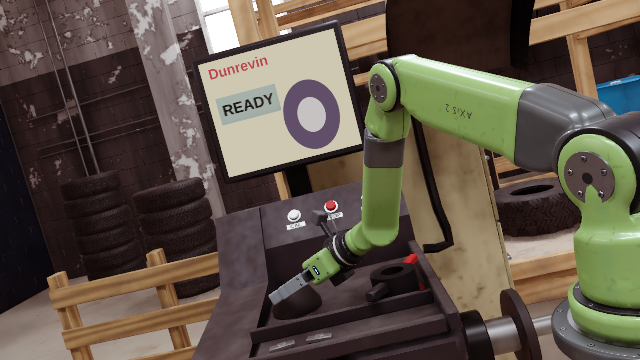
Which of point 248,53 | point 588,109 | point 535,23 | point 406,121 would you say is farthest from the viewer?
point 535,23

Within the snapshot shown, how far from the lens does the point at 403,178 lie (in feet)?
5.284

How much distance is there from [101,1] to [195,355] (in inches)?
253.54

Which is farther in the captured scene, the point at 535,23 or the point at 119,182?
the point at 119,182

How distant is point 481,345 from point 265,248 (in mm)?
508

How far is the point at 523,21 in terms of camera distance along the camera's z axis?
1332 mm

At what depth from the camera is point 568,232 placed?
115.62 inches

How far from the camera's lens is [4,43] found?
656.4 centimetres

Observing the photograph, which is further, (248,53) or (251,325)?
(248,53)

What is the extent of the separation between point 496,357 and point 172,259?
10.947ft

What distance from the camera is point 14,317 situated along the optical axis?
5.530 metres

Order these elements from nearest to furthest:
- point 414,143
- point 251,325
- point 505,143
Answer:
point 505,143
point 251,325
point 414,143

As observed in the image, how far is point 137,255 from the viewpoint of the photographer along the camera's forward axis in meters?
5.856

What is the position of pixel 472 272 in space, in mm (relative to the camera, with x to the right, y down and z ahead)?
(470, 285, 1628)

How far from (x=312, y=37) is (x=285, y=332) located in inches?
29.99

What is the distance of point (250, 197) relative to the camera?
6.510m

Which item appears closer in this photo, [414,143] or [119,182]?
[414,143]

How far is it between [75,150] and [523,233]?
18.506 feet

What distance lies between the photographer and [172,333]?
2.412 meters

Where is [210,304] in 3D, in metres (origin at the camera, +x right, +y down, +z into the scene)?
(-0.488, 0.554, 2.351)

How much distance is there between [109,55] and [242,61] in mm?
5745

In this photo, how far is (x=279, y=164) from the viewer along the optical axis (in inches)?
54.48

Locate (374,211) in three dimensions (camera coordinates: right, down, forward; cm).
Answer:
(8.9, 5.1, 85.8)
